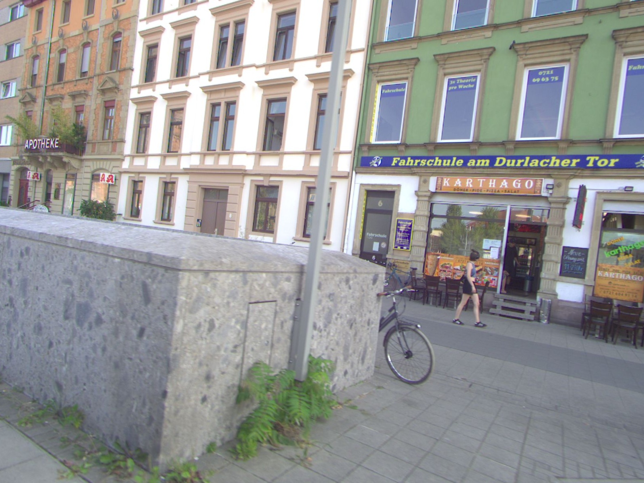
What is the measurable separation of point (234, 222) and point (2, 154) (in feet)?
79.3

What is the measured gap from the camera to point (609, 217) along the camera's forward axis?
13024 mm

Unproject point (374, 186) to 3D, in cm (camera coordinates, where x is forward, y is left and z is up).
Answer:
(1394, -184, 186)

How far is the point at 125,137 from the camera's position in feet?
71.4

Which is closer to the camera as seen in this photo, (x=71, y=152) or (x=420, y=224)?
(x=420, y=224)

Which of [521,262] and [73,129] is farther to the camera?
[73,129]

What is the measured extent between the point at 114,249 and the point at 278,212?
1349 centimetres

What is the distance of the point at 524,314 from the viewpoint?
10757 mm

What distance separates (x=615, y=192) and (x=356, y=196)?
24.7ft

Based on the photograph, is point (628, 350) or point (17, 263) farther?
point (628, 350)

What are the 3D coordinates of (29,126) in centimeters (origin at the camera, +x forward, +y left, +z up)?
(2522, 1835, 691)

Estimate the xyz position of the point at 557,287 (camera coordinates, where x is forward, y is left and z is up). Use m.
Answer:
(10.91, -6.50, -1.24)

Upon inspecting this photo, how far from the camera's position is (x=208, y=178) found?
59.1 feet

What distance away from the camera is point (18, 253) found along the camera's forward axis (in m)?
3.20

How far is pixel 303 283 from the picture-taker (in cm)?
325

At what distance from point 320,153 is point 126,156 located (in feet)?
70.7

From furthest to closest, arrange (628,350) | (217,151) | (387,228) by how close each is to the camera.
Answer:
(217,151)
(387,228)
(628,350)

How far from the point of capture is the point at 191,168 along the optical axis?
60.9 ft

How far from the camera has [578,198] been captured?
35.0 ft

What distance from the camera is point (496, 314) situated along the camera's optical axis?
10942mm

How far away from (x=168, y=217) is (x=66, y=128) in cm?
917

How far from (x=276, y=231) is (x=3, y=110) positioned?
1072 inches

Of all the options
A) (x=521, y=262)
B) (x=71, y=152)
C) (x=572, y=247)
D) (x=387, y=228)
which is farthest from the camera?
(x=71, y=152)
